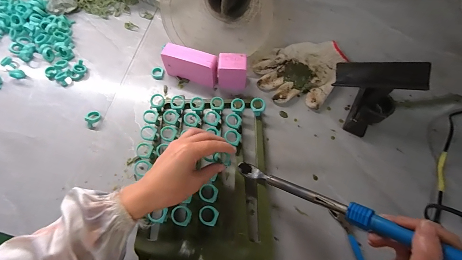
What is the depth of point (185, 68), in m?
0.49
